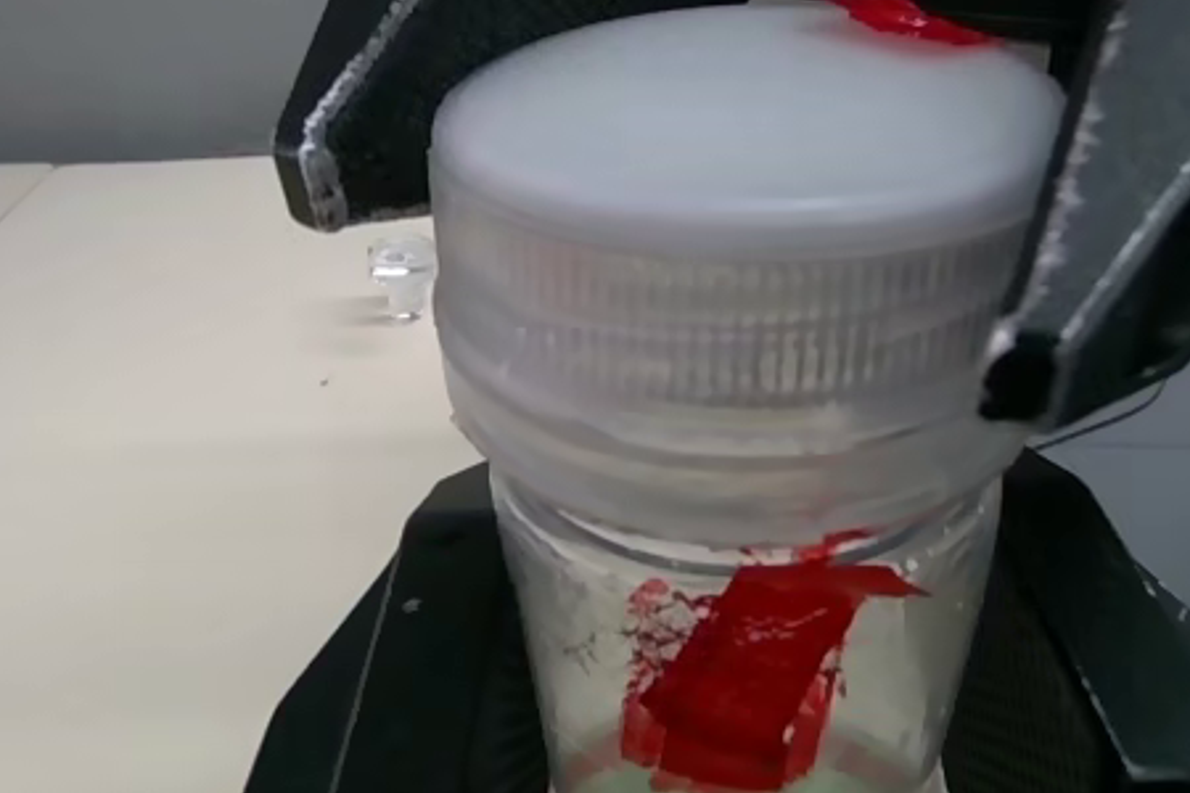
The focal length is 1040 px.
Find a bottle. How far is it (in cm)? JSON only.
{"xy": [628, 371], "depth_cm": 5.3}
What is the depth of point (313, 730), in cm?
6.0
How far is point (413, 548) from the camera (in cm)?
7.2
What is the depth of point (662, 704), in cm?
6.3
